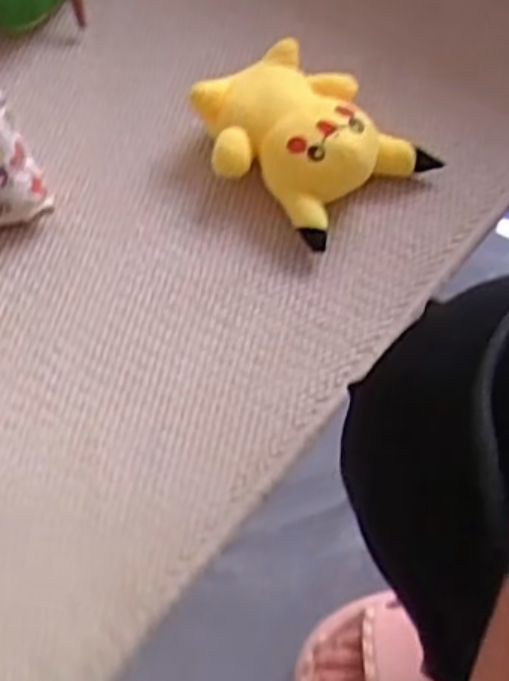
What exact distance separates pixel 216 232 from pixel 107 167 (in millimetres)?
156

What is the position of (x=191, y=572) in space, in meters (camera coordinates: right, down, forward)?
(-0.049, 0.178, 0.687)

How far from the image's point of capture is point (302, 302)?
0.877 metres

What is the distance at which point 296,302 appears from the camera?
876 mm

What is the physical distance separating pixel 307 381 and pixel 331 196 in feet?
0.694

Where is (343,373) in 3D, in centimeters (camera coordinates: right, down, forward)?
(7.9, 3.0, 81.7)

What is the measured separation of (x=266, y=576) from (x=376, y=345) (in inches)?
9.87

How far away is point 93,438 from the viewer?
2.556 ft

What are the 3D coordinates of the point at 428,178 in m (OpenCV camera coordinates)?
(0.183, -0.170, 0.971)

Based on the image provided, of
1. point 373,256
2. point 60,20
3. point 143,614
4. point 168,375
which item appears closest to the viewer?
point 143,614

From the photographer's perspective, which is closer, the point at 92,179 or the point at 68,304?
the point at 68,304

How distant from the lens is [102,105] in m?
1.074

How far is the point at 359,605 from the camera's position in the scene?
0.661m

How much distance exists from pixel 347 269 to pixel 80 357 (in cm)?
27.6

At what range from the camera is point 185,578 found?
683mm

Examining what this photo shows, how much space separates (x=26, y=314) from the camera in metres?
0.857

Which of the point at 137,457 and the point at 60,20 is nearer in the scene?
the point at 137,457

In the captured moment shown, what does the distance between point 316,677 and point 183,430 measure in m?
0.240

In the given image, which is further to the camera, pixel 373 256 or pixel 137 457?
pixel 373 256

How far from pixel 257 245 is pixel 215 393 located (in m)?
0.177

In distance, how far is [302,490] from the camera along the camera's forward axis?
0.730m

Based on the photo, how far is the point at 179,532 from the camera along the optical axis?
2.332ft

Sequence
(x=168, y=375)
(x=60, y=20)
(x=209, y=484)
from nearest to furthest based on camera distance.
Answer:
(x=209, y=484) < (x=168, y=375) < (x=60, y=20)
